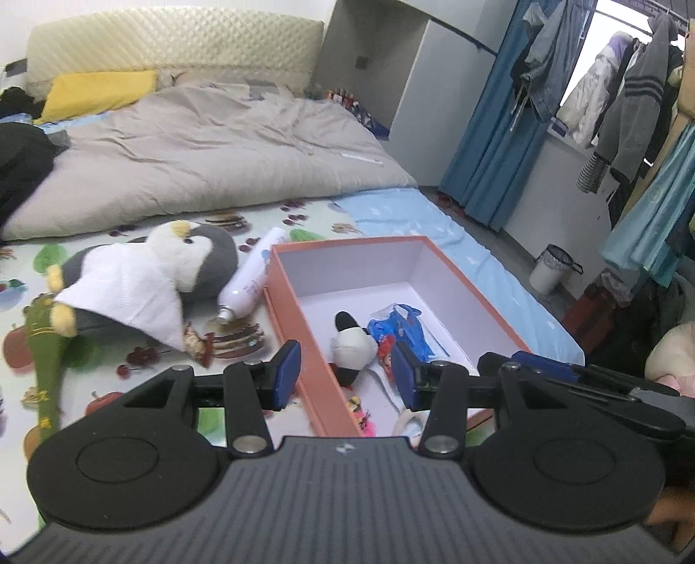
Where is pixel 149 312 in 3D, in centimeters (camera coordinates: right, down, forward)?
(-25.8, 5.3, 36.7)

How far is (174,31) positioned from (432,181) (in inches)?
84.54

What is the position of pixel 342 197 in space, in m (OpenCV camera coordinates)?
(-0.009, -0.212, 0.900)

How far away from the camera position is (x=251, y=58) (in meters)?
1.530

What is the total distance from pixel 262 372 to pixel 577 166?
2376 millimetres

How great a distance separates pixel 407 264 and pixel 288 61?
1.686m

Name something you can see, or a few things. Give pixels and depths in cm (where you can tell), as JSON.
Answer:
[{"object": "fruit-print bed sheet", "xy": [143, 373]}, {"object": "orange box", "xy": [316, 367], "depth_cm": 35.8}, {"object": "white bottle", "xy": [254, 278], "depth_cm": 50.8}, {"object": "big penguin plush", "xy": [174, 269], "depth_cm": 41.8}, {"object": "small panda plush", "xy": [352, 347], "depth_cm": 40.4}]

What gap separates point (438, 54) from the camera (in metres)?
1.617

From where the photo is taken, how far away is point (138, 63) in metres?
1.211

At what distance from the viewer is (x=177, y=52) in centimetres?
129.6

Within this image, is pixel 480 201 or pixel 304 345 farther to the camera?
pixel 480 201

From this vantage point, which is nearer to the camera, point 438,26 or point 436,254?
point 436,254

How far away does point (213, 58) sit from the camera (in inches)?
56.19

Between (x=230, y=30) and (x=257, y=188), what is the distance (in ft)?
4.612

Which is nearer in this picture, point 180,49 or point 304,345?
point 304,345

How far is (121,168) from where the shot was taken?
24.78 inches

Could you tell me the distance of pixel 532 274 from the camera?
1.963 m

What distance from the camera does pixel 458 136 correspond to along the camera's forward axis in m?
2.234
